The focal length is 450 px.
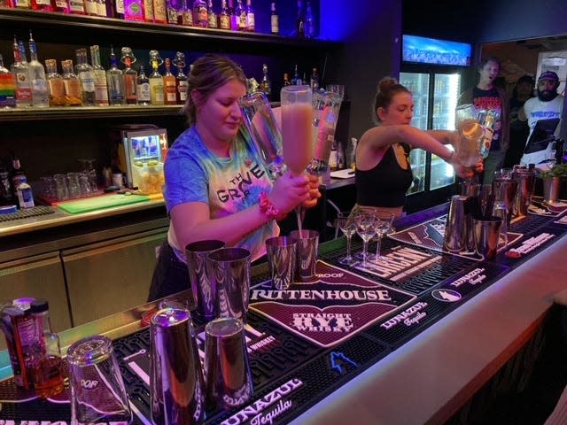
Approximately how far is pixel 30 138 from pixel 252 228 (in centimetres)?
228

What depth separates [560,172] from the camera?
229 centimetres

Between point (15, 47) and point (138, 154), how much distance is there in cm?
92

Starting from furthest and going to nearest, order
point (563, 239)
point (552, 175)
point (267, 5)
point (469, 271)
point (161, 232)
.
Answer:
point (267, 5) > point (161, 232) > point (552, 175) > point (563, 239) > point (469, 271)

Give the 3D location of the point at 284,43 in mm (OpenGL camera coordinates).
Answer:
(11, 1387, -3707)

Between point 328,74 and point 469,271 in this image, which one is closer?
point 469,271

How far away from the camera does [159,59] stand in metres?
3.28

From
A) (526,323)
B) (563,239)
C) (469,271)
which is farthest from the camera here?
(563,239)

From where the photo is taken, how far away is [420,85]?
16.7ft

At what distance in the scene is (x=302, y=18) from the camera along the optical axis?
4145mm

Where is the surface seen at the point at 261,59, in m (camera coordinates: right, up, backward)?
(-0.19, 1.36, -4.02)

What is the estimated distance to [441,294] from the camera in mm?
1239

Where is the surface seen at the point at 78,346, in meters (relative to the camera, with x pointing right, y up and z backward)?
(-0.34, -0.22, -0.74)

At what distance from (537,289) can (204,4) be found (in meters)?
2.93

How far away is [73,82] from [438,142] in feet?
7.13

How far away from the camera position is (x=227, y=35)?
3.30 metres

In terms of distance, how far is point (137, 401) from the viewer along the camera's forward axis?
0.82 metres

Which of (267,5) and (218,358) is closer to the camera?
(218,358)

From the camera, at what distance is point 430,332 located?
104cm

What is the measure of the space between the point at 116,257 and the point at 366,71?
2815 millimetres

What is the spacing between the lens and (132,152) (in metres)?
3.03

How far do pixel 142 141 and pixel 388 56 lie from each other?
236cm

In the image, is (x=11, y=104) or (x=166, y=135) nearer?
(x=11, y=104)
